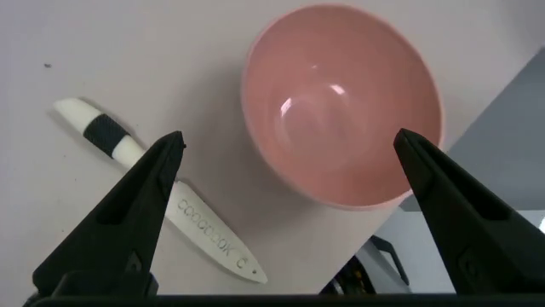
The camera sees the spot at pixel [475, 89] at a depth of 308 mm.
Judging by eye, the spot at pixel [79, 195] is 207 mm from the camera.
Looking through the camera, the spot at pixel [302, 168] is about 238 mm away.
